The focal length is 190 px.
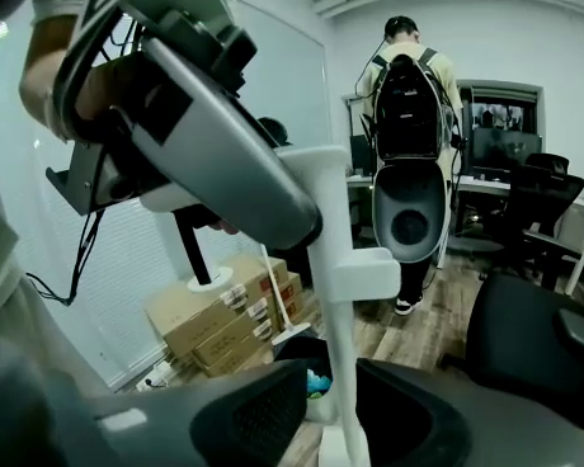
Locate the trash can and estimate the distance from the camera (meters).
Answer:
[319,385], 0.604 meters

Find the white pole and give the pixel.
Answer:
[334, 321]

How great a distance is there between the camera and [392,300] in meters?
1.111

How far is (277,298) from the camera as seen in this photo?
983 millimetres

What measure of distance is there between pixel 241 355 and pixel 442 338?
1.059 meters

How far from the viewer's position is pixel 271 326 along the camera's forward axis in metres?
1.003

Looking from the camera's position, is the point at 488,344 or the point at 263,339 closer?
the point at 488,344

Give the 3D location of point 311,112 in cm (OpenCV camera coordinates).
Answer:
(16.0, -124.8, 187.3)

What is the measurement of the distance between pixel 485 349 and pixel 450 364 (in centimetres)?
47.0

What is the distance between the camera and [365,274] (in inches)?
3.22

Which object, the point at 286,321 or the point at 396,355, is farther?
the point at 286,321

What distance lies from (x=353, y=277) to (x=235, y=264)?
1.136 m

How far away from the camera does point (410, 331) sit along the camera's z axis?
82.0cm

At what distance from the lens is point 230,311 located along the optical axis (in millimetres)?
824

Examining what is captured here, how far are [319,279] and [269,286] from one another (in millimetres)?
954

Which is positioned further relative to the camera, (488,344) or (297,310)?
(297,310)

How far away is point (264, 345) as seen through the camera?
3.167 feet

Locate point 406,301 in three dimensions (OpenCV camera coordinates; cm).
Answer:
(67.3, 39.0, 95.6)

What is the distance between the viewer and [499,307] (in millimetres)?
330
